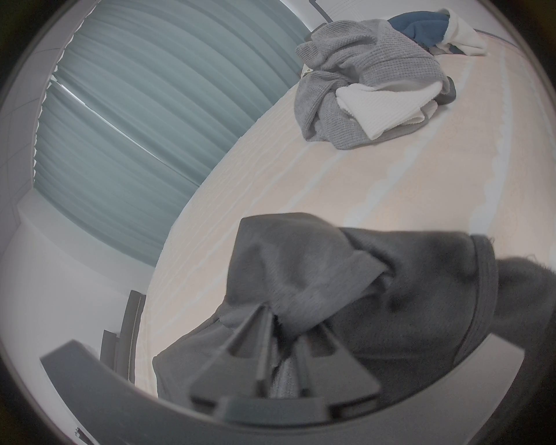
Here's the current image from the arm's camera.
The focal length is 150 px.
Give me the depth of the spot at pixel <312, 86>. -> 6.6 in
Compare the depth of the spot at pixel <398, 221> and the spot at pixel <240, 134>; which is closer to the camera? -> the spot at pixel <398, 221>
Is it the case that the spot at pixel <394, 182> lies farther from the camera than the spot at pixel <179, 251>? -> no
